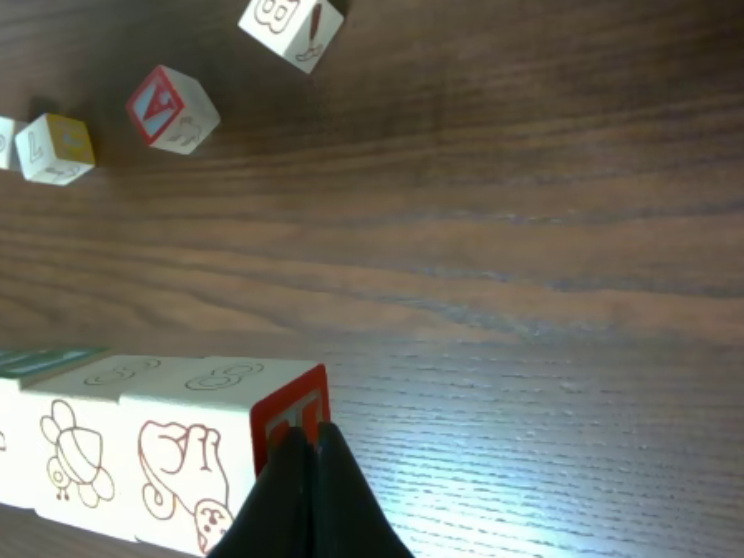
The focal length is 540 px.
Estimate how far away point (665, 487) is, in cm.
19.8
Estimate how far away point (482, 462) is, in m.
0.23
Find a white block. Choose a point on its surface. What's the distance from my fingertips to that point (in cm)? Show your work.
Where the fingertips would meet: pixel (295, 470), depth ~ 9.5 cm
White block: pixel (175, 115), depth ~ 26.3 cm
Ahead = object depth - fingertip depth = 26.3 - 9.5 = 16.8 cm
Right of the fingertips ~ -5.9 cm
Down from the fingertips ~ -11.1 cm
Total distance = sqrt(ahead**2 + right**2 + down**2) = sqrt(16.8**2 + (-5.9)**2 + (-11.1)**2) = 21.0 cm
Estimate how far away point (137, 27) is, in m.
0.31
